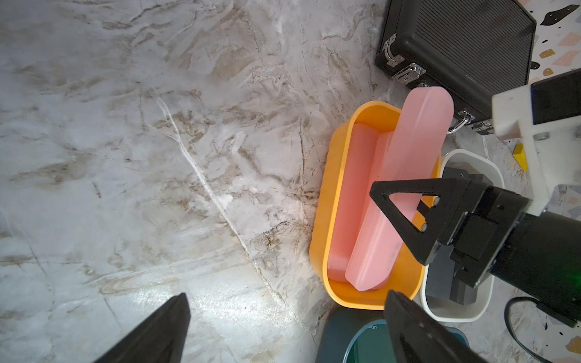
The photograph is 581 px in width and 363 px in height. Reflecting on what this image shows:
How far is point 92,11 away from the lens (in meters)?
0.214

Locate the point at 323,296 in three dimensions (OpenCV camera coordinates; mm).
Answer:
(54, 153, 308)

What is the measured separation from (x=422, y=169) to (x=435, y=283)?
212 mm

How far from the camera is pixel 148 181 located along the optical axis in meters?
0.232

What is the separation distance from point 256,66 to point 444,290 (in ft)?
1.364

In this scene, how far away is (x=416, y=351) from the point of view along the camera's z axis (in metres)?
0.075

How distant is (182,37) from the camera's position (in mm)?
243

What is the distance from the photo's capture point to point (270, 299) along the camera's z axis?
11.05 inches

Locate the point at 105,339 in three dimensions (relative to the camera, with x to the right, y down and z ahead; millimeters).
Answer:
(-196, 152, 219)

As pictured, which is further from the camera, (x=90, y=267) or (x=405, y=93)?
(x=405, y=93)

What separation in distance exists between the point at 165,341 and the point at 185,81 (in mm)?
252

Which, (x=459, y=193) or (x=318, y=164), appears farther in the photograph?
(x=318, y=164)

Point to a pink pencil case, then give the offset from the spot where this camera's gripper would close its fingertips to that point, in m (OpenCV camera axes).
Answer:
(418, 150), offset (0.130, -0.086, 0.107)

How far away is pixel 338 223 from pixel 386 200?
0.098 m

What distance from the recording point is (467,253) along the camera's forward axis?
0.144m

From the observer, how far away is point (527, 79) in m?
0.373

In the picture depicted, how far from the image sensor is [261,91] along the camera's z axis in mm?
275

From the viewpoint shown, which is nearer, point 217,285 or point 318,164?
point 217,285
